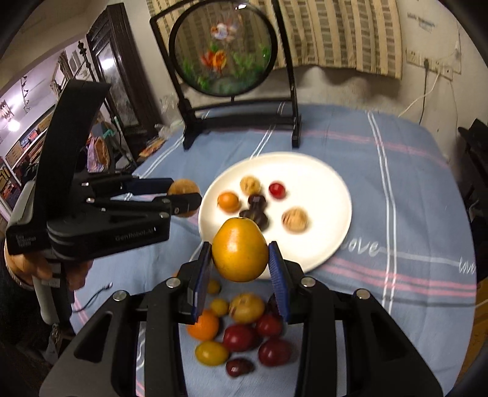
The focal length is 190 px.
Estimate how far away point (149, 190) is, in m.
0.186
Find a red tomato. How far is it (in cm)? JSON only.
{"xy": [268, 325], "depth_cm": 18.3}
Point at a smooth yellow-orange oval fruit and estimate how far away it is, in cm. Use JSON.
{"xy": [239, 247], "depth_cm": 10.3}
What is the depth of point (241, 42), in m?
0.331
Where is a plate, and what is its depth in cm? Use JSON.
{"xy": [314, 186], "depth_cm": 32.2}
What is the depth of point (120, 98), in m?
1.270
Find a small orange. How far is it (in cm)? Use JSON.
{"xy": [204, 330], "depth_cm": 18.5}
